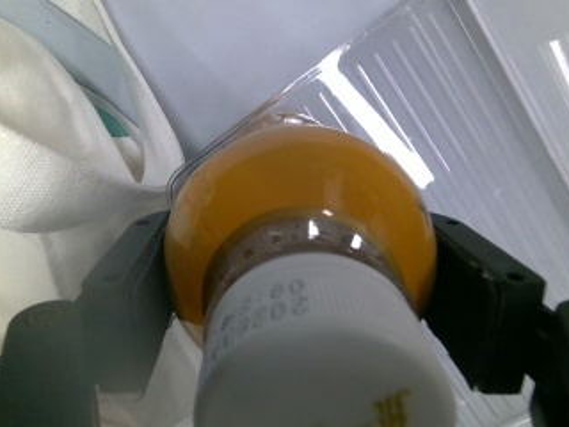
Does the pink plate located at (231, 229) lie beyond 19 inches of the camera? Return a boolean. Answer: I can't answer that: there isn't a pink plate in the photo.
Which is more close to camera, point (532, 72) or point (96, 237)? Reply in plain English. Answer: Between point (532, 72) and point (96, 237), the one more in the foreground is point (96, 237).
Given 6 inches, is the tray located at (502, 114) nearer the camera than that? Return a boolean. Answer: false
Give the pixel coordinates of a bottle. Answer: (299, 191)
